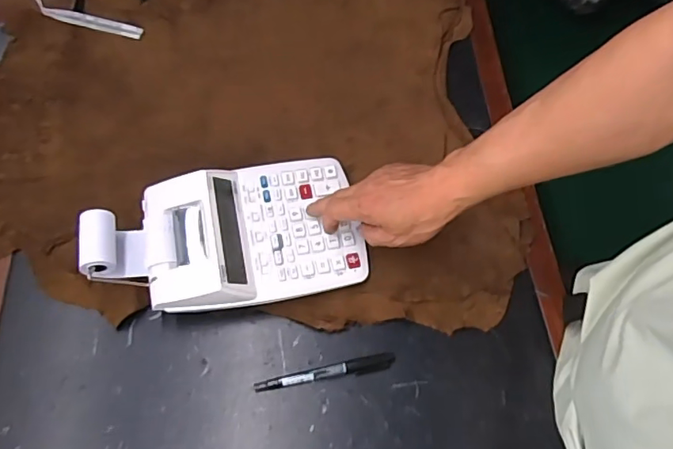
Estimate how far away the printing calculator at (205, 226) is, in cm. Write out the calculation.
Edge pixels: (78, 271), (363, 238)
Actual size ≈ 30.1 cm
Size in pixels = √((363 - 78)² + (271 - 238)²) = 287 px
Focal length ≈ 540 px
Depth = focal length · actual size / size in pixels = 540 · 30.1 / 287 = 56.6 cm
